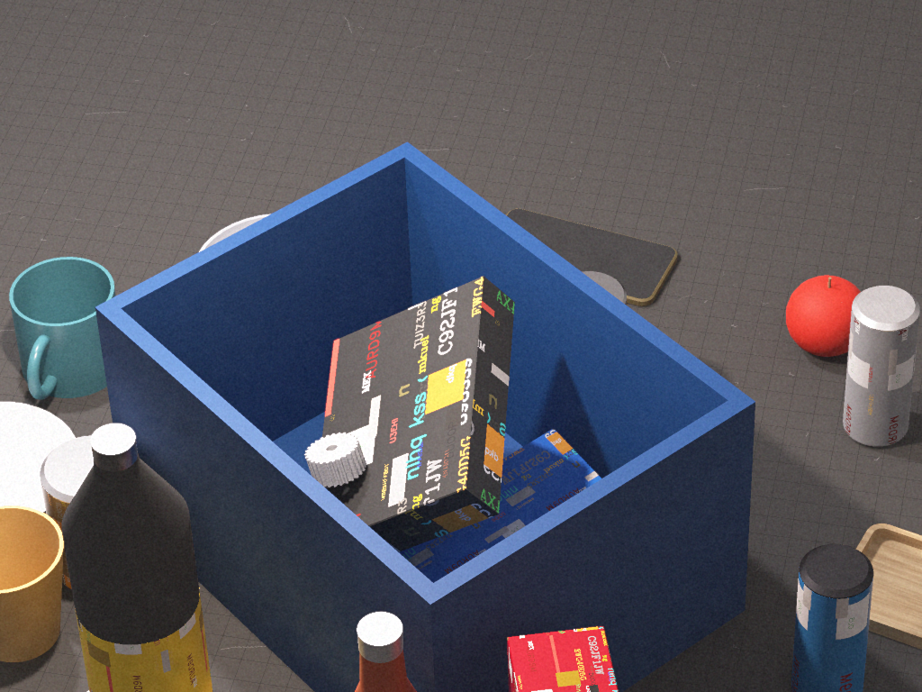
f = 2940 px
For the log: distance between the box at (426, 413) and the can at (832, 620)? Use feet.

1 ft

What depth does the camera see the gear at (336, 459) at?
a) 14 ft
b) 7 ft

b) 7 ft

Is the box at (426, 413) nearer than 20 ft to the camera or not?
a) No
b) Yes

b) Yes

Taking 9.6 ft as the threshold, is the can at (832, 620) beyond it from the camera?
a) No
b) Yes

a) No

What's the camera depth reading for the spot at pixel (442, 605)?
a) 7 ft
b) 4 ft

a) 7 ft

